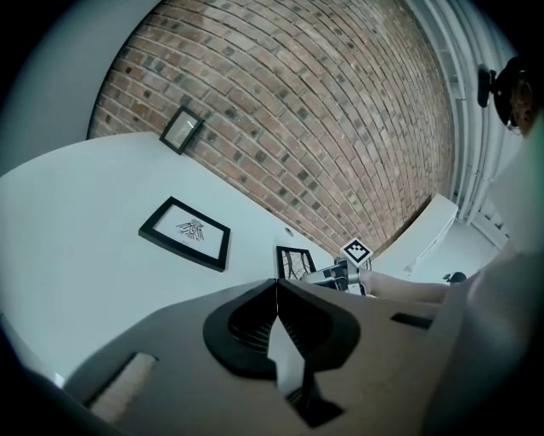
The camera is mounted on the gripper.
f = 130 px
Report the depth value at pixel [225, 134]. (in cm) 42 cm or so.
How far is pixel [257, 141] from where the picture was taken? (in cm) Somewhere near 45 cm.
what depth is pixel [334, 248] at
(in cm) The depth is 90 cm.
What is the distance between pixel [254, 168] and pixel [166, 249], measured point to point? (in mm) 433 mm
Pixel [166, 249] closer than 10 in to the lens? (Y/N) Y
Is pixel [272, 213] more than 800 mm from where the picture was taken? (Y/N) N
